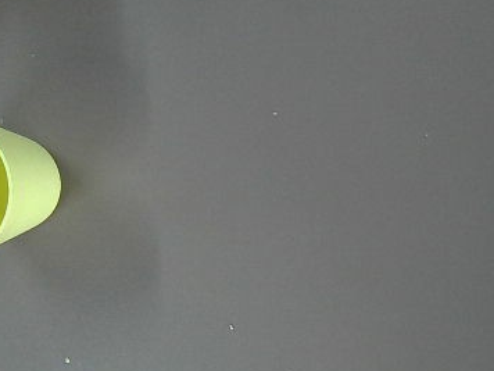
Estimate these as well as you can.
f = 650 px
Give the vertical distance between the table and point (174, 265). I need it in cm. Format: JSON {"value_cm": 0}
